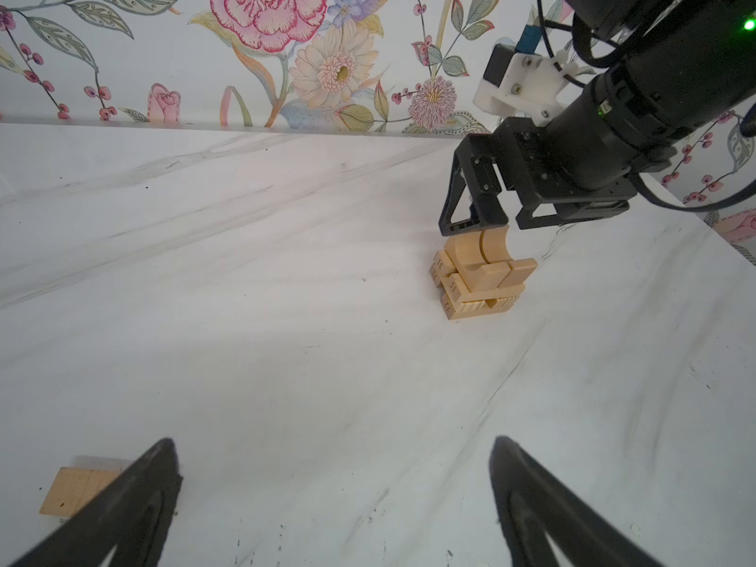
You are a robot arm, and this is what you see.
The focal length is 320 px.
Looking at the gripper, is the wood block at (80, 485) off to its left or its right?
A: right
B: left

B

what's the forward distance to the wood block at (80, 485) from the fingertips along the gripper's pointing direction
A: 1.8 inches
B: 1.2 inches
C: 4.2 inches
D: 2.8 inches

D

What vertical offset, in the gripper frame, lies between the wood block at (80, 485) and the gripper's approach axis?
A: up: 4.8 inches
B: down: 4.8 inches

B

